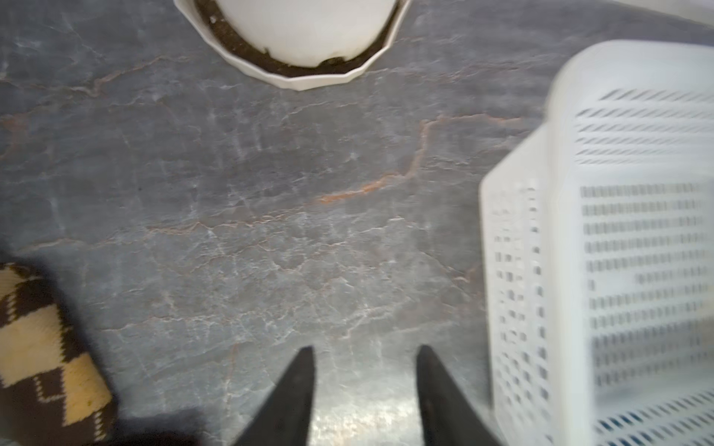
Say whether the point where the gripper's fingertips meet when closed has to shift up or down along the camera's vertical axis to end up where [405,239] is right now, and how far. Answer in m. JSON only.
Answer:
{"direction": "up", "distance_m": 0.036}

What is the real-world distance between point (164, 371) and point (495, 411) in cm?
25.2

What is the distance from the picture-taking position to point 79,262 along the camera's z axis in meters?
0.155

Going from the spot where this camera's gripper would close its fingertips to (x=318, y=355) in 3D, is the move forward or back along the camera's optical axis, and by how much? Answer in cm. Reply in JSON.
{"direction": "forward", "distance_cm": 8.8}

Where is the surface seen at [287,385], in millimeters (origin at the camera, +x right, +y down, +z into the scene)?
(-21, 45, 73)

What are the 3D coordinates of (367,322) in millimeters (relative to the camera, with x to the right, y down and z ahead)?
(6, 74, 191)

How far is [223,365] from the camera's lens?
0.170 meters

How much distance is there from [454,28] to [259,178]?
201 mm

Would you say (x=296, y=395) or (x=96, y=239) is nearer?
(x=296, y=395)

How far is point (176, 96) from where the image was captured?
0.169m

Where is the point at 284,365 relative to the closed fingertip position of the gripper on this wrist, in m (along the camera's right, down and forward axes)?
(-0.054, 0.046, 0.083)

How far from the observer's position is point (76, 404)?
14.2 centimetres

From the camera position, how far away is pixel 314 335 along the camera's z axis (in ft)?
0.601

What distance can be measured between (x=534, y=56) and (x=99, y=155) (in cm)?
35.0

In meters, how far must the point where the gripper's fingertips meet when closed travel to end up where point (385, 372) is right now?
0.116

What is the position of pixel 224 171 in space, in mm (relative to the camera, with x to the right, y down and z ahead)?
(-94, -32, 174)

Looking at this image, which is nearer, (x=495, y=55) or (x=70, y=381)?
(x=70, y=381)

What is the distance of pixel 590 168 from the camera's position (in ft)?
0.723

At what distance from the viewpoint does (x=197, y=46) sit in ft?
0.567

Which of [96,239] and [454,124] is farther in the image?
[454,124]

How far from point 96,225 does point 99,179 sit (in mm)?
28

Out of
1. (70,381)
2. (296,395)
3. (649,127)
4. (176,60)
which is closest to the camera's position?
(296,395)

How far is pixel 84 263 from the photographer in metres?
0.156

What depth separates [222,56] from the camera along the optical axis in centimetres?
17.5

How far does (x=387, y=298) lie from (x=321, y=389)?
78 millimetres

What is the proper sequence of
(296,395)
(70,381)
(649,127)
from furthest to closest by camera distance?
(649,127), (70,381), (296,395)

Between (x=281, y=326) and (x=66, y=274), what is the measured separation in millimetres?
133
